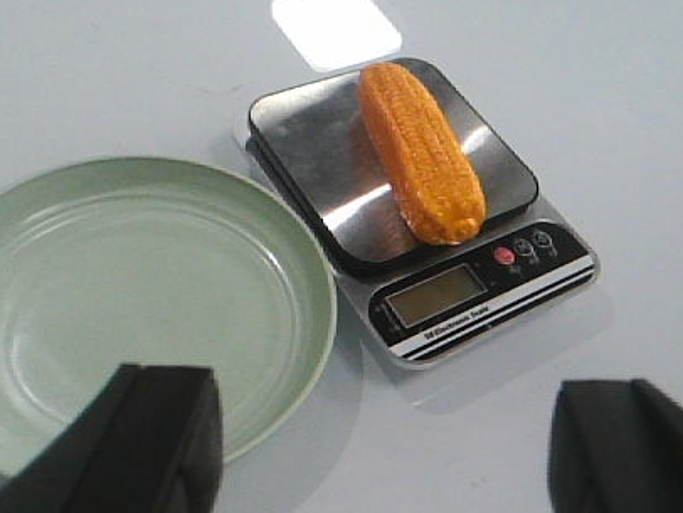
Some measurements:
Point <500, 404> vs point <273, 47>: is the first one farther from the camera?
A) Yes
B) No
B

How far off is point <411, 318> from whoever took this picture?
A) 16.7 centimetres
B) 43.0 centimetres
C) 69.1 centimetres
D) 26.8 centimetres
B

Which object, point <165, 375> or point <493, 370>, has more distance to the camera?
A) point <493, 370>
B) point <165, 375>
A

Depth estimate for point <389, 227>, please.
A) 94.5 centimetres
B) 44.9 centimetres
B

